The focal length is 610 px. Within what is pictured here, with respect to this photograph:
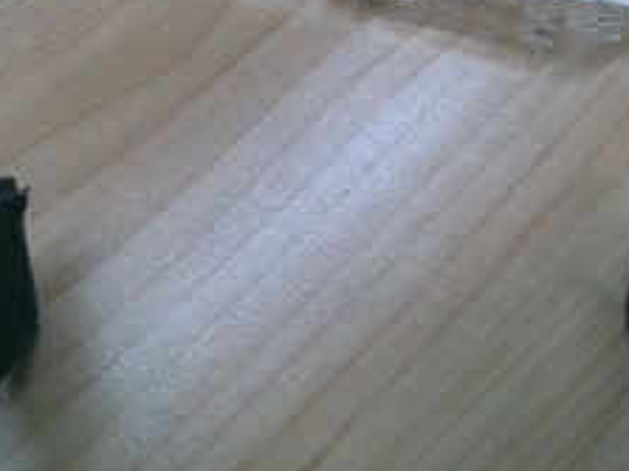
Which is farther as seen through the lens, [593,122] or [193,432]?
[593,122]

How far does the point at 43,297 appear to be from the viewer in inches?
3.76

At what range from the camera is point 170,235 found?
100mm

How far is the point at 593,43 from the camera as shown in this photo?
0.385 feet

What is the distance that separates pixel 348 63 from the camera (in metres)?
0.113

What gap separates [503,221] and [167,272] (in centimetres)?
5.6

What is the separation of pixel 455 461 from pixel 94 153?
76 mm

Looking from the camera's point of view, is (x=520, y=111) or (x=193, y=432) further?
(x=520, y=111)

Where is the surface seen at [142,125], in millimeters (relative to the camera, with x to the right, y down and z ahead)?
(-31, -20, 107)

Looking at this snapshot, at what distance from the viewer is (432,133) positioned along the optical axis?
0.109 m

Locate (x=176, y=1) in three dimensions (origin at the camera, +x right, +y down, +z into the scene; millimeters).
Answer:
(-27, -46, 117)

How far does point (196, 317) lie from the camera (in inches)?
3.76

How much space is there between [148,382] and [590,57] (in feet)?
0.323

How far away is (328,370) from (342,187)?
0.031m

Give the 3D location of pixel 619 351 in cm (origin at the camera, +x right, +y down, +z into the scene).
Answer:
(4.7, 1.8, 9.7)

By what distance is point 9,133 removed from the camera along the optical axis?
0.105 meters

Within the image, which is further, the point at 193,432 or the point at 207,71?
the point at 207,71

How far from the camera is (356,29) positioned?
0.116m

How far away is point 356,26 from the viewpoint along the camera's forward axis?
0.382ft

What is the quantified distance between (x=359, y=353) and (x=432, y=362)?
11 millimetres

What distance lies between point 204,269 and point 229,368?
0.64 inches
